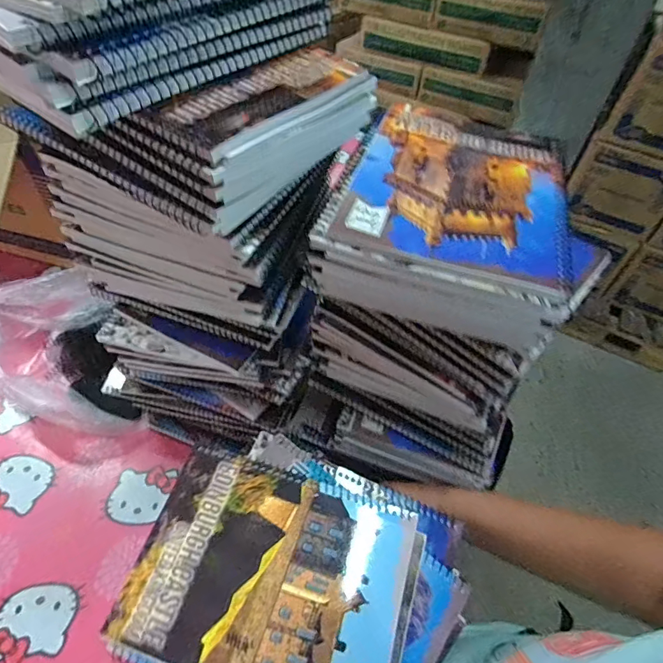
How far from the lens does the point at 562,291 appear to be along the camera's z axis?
250 millimetres

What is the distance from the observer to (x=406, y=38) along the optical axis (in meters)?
1.727

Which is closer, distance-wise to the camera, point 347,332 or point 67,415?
point 347,332

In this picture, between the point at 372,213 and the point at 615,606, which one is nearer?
the point at 372,213

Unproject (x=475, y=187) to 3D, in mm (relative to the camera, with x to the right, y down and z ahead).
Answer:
(103, -104, 310)

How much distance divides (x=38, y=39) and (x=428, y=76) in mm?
1898

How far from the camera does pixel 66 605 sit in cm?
47.2

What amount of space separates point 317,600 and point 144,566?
0.133m

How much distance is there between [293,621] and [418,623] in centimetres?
9.3

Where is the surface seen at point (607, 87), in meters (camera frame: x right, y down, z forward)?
(0.922, -0.815, 1.442)

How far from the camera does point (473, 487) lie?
1.407 feet

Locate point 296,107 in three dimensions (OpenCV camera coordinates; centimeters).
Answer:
(-2.0, -13.2, 25.5)

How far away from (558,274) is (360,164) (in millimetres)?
156

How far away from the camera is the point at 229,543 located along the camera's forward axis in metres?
0.336

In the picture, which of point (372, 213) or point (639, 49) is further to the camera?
point (639, 49)

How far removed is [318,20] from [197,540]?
1.269ft

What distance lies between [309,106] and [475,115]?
5.713 feet

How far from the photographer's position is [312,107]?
26.4cm

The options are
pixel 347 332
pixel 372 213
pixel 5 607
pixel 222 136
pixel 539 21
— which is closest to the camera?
pixel 222 136

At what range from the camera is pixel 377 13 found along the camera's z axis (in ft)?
5.693

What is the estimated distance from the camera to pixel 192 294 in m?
0.348

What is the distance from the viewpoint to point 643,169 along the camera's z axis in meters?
1.503

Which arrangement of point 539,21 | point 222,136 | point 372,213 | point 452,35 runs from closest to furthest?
point 222,136
point 372,213
point 539,21
point 452,35
